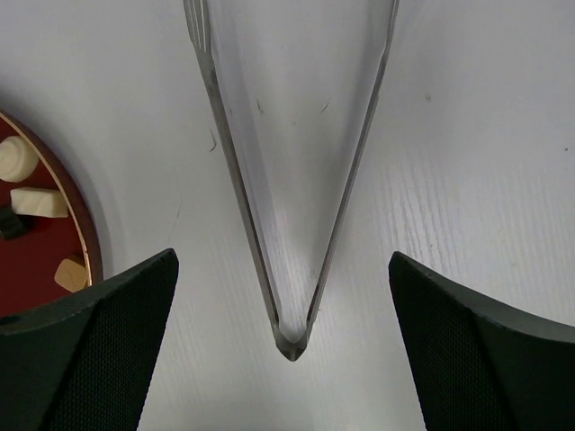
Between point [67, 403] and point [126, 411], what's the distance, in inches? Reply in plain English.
The direct distance between point [67, 403] and point [126, 411] works out to 1.3 inches.
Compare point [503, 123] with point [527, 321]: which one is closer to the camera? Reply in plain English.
In this photo, of point [503, 123] and point [527, 321], the one closer to the camera is point [527, 321].
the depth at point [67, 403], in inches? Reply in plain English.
The camera is separated from point [67, 403] by 3.0 inches.
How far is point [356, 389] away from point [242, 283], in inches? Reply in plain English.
The Euclidean distance from point [356, 389] to point [242, 283] measures 4.7 inches.
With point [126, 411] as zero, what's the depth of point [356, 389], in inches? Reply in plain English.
The distance from the camera to point [356, 389] exceeds that to point [126, 411] by 6.5 inches.
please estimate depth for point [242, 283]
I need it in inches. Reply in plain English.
Point [242, 283] is at a depth of 10.5 inches.
